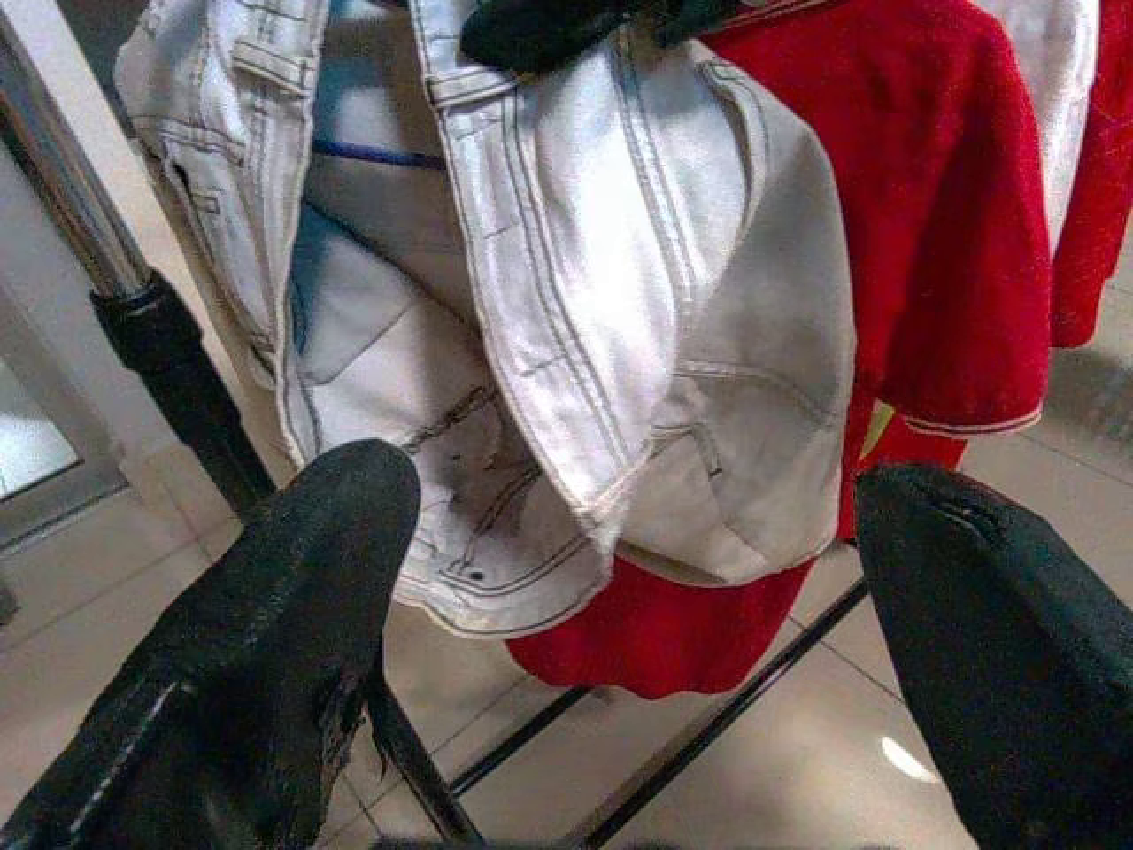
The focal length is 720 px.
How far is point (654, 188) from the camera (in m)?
0.24
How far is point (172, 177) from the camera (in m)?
0.29
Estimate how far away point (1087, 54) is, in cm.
35.0
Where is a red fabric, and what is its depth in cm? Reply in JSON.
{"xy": [1107, 163], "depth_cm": 36.6}
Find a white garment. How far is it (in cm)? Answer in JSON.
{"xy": [643, 305], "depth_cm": 24.8}
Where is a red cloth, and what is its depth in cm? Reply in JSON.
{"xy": [910, 92], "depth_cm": 32.2}
